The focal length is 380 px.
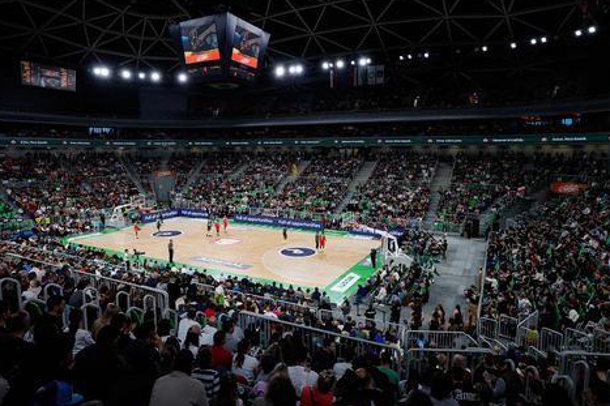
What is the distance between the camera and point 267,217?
1465 inches

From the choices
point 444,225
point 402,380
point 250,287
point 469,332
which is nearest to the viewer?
point 402,380

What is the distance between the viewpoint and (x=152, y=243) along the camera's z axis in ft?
96.2

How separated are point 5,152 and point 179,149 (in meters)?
21.6

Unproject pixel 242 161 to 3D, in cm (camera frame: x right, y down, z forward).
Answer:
(-853, -573, 5197)

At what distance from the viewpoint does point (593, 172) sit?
98.6ft

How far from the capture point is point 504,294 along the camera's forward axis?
14.5 m

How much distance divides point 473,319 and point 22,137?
4661 centimetres

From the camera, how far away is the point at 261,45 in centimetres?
2668

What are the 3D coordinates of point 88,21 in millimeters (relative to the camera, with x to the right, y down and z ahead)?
(-19628, -16457, 34195)

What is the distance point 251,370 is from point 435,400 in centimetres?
282

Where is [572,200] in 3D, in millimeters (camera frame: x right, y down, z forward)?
(18354, -211, 26606)

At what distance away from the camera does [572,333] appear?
454 inches

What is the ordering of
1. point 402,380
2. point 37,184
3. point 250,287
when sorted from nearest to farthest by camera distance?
point 402,380 → point 250,287 → point 37,184

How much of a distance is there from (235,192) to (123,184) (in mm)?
13594

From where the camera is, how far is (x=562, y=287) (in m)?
15.0

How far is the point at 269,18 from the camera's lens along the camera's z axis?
33.4 m

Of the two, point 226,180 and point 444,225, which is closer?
point 444,225

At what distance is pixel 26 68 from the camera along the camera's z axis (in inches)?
1505

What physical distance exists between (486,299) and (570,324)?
2.92 meters

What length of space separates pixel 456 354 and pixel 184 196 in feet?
136

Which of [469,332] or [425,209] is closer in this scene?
[469,332]

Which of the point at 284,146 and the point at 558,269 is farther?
the point at 284,146
